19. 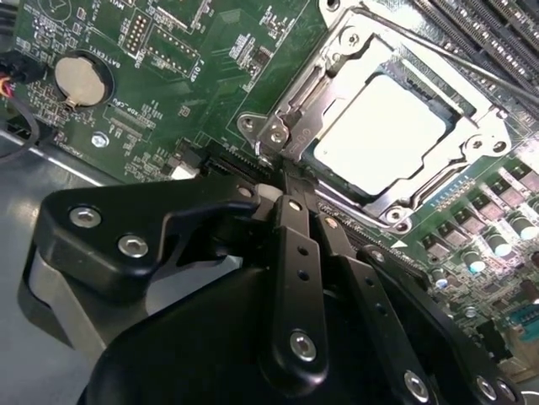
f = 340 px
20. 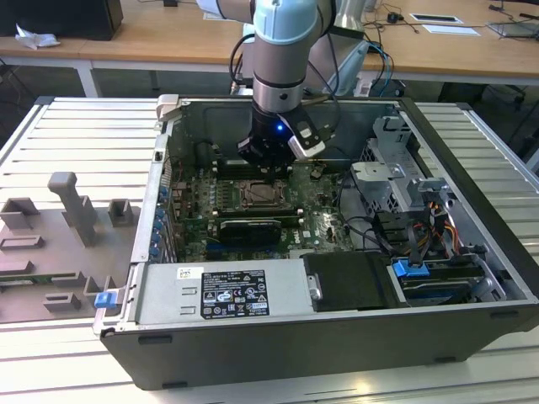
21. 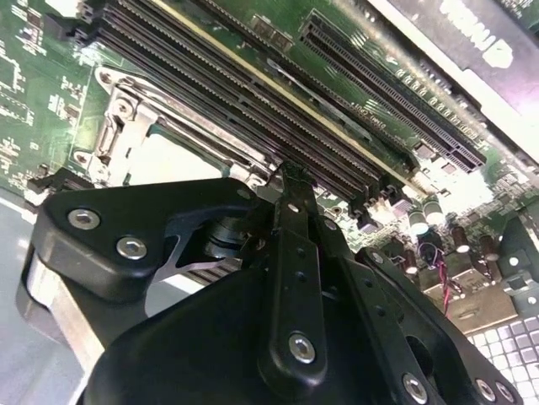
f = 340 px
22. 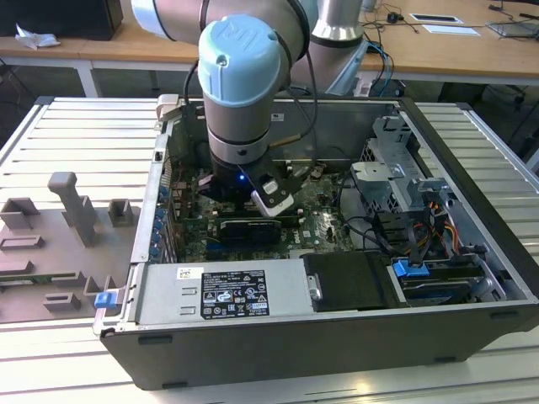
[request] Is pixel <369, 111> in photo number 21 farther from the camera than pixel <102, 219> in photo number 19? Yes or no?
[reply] Yes.
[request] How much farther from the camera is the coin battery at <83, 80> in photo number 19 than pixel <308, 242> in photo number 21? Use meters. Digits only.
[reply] 0.036
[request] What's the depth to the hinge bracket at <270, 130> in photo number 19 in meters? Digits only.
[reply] 0.140
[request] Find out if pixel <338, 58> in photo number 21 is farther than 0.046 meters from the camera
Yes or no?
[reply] Yes.
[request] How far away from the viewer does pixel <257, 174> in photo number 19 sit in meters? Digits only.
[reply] 0.158
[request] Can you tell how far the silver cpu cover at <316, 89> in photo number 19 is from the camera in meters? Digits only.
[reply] 0.130
